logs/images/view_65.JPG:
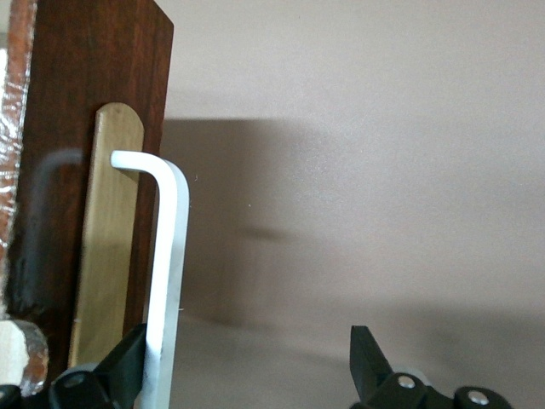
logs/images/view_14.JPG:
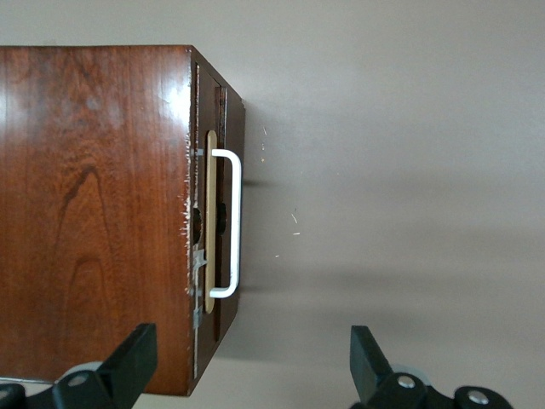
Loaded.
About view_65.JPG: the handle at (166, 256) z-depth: 13.5 cm
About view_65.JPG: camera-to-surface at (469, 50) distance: 23.9 cm
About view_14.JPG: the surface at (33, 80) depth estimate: 31.7 cm
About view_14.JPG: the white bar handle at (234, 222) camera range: 35.8 cm
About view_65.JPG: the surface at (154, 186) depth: 18.2 cm
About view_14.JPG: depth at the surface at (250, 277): 53.0 cm
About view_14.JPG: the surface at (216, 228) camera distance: 39.3 cm
